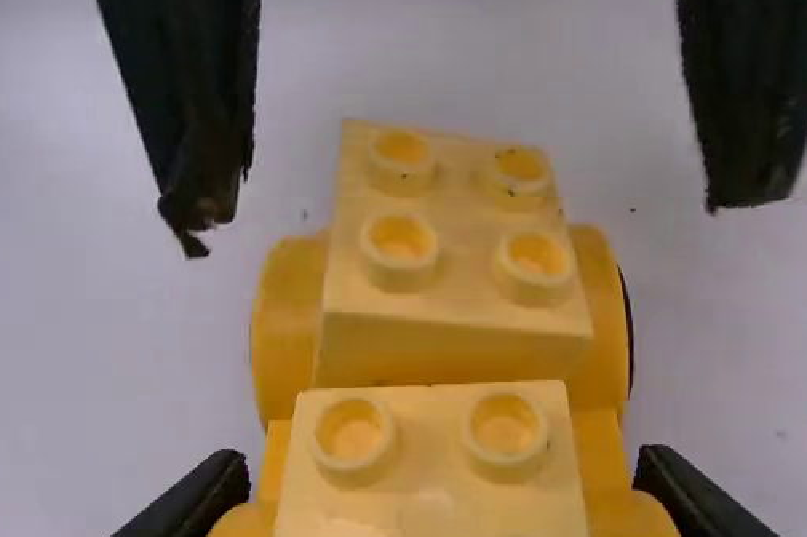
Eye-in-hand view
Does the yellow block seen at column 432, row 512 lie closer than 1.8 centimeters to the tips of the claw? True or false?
False.
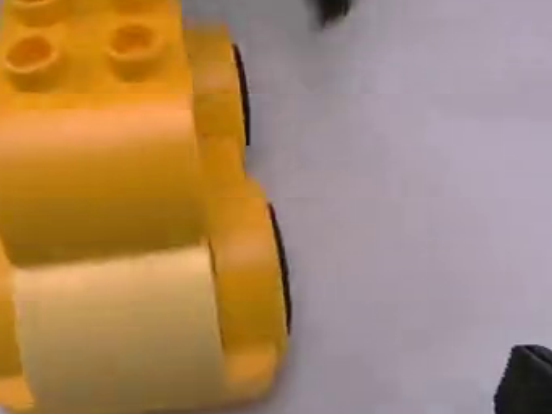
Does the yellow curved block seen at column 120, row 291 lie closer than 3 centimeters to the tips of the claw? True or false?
True.
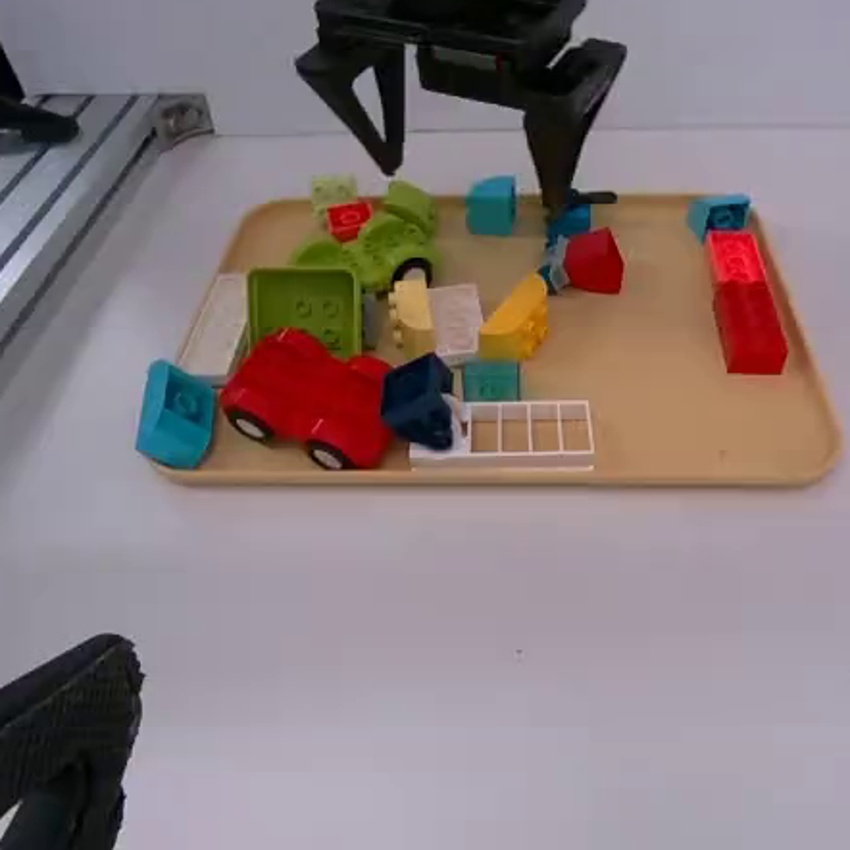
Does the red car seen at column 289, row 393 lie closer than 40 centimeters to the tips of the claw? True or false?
True.
